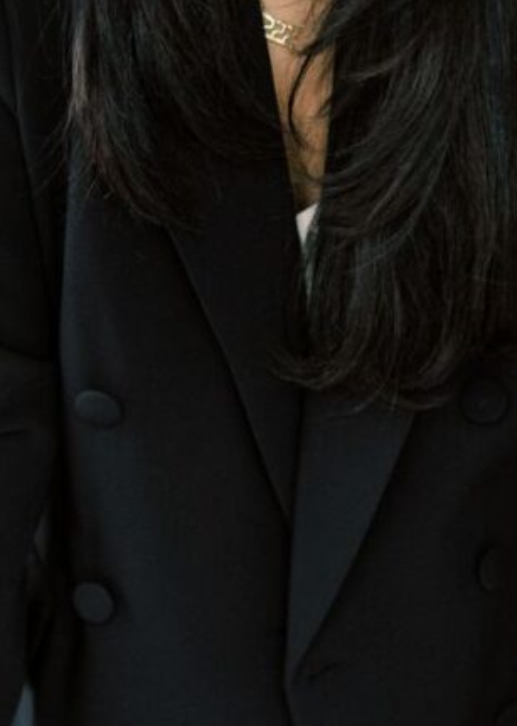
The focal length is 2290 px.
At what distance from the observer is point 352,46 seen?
1510 mm

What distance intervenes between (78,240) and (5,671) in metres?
0.28

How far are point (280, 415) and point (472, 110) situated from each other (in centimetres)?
24

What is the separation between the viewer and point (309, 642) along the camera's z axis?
1.54 m

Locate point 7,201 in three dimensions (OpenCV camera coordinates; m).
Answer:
(-0.16, -0.10, 1.48)

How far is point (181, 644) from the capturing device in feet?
5.11

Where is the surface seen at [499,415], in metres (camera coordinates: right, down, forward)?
(0.16, 0.04, 1.55)

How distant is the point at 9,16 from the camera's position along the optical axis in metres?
1.48

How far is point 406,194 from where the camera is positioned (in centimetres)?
149

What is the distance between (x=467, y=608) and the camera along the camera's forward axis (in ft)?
5.22

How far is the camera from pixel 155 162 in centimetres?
149

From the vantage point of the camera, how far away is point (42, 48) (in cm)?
149

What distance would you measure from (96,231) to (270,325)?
131 mm

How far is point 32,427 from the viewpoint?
1479 millimetres

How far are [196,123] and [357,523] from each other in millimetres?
284

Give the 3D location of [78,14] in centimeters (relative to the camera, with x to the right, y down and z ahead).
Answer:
(-11, -22, 148)

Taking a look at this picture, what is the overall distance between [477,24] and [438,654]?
43cm

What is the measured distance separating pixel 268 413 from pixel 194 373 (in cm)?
6
